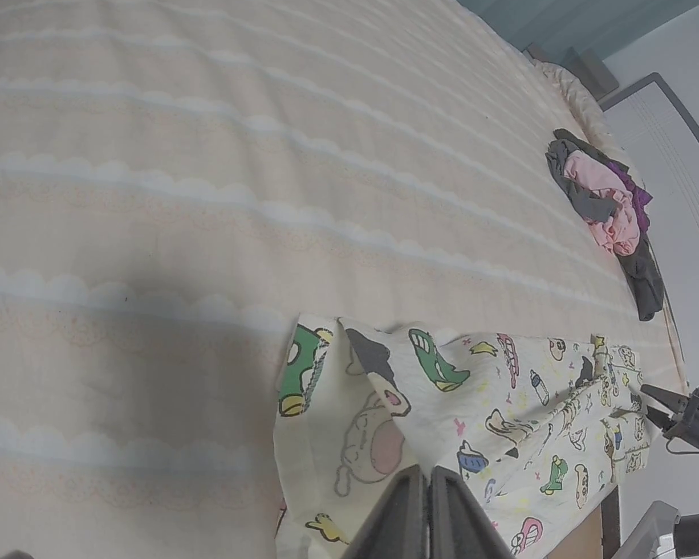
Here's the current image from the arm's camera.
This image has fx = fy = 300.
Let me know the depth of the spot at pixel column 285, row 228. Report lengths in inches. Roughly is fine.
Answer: 8 in
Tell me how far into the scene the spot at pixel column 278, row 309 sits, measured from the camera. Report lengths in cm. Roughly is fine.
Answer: 18 cm
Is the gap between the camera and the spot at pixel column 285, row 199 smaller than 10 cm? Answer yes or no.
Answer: No
